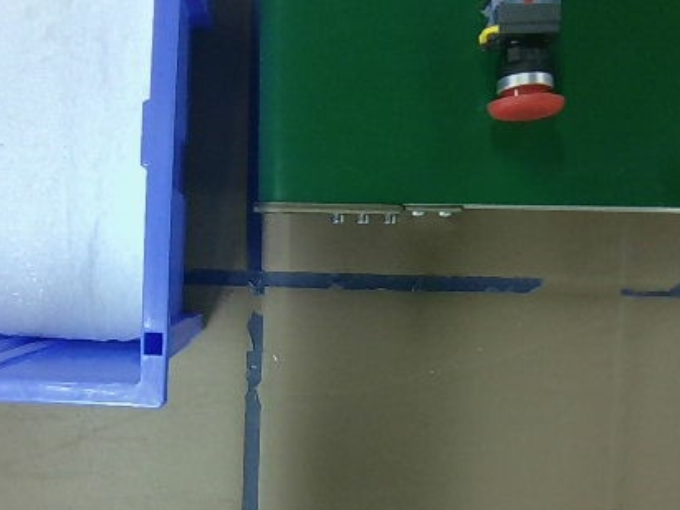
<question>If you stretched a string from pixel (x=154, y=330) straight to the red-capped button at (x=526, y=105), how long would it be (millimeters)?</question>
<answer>Roughly 218 mm</answer>
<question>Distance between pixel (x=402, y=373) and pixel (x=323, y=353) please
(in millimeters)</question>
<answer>Roughly 53 mm</answer>
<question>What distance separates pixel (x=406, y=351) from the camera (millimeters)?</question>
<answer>Roughly 490 mm</answer>
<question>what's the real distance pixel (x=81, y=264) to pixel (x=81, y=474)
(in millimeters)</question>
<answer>Roughly 138 mm</answer>
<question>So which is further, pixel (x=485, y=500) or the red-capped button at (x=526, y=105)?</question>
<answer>Pixel (x=485, y=500)</answer>
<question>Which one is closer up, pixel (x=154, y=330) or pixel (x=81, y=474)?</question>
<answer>Pixel (x=154, y=330)</answer>
